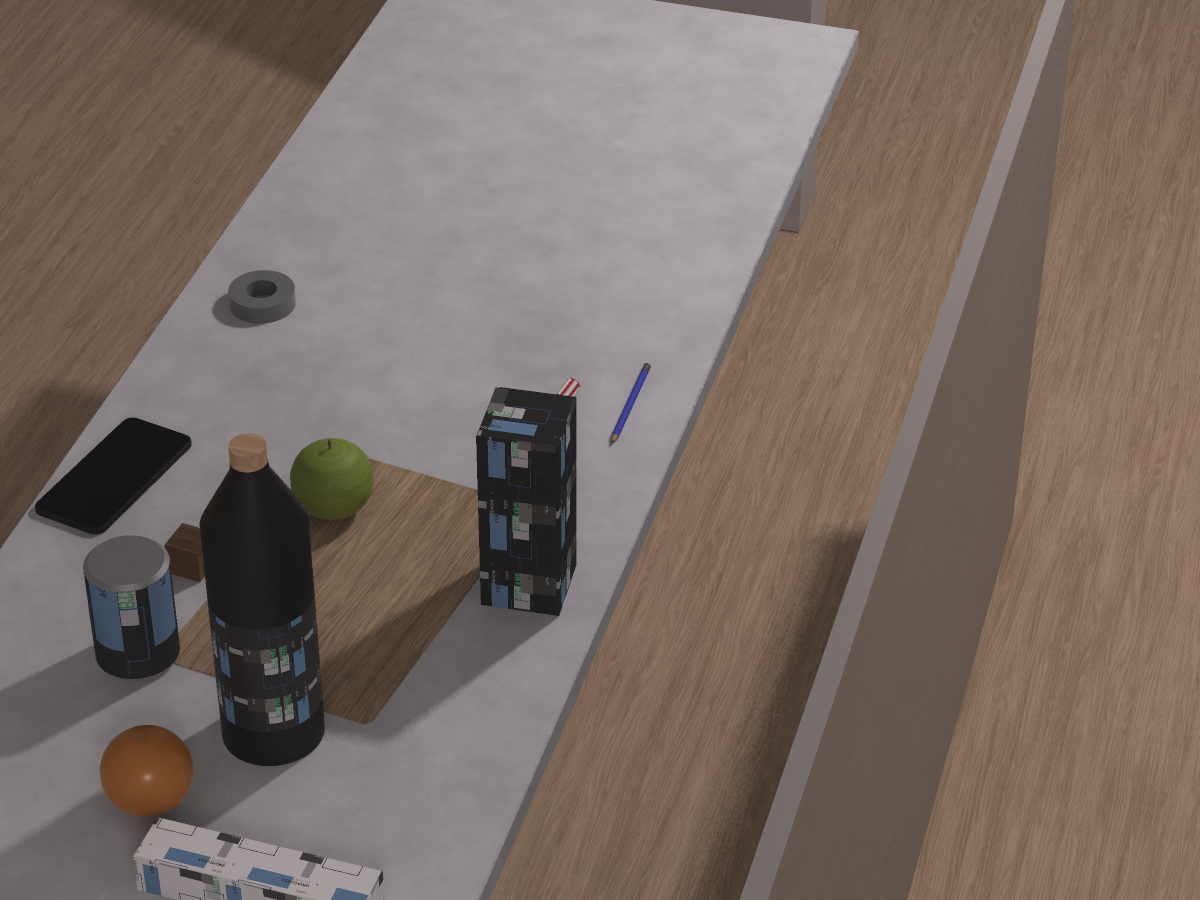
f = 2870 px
**Question:** How far does the point at (268, 730) sit from the box located at (527, 500)? Report lengths in feet.
**Answer:** 1 foot

**Question:** How far does the phone located at (113, 475) sit from the point at (293, 869)? Report lengths in feet.
**Answer:** 2 feet

**Question:** I want to know how far the cube located at (186, 553) is from the bottle located at (262, 611). Report lengths in feet.
**Answer:** 1 foot

**Question:** Guess how far the point at (293, 869) is from the lens. Report lengths in feet.
**Answer:** 7 feet

